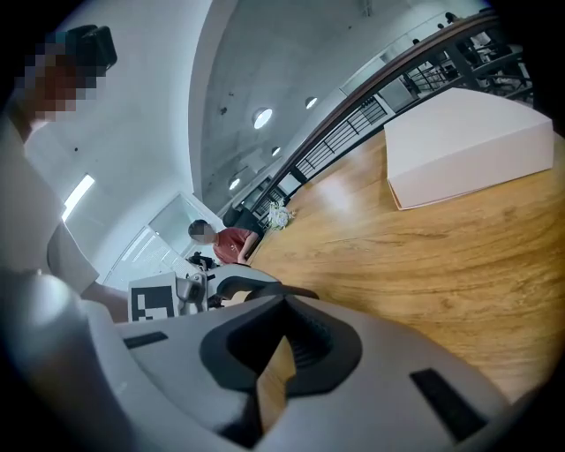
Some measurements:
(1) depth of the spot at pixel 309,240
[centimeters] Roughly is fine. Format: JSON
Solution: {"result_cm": 32}
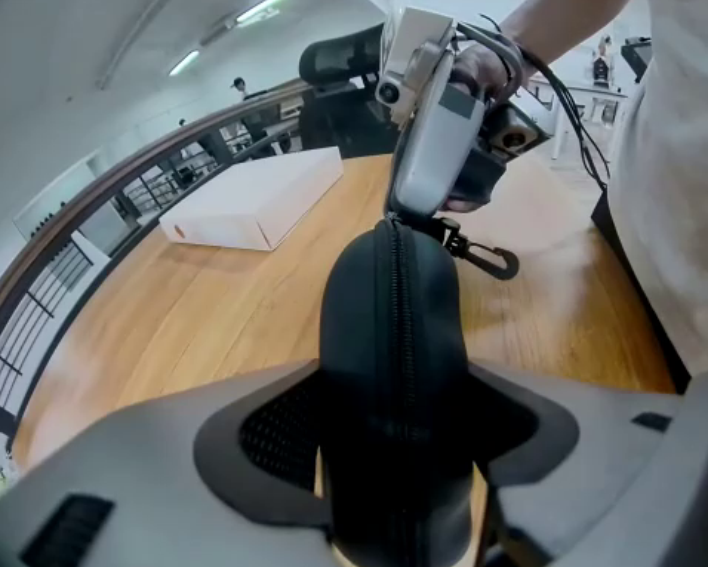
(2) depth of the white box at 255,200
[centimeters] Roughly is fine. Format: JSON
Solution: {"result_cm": 28}
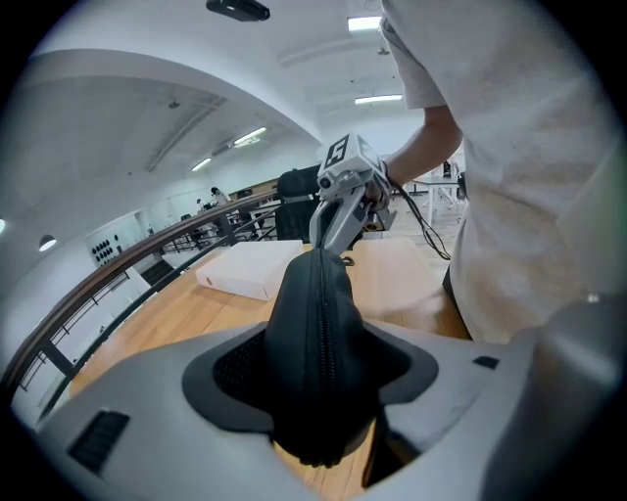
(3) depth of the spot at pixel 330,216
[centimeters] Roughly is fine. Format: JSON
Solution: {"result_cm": 22}
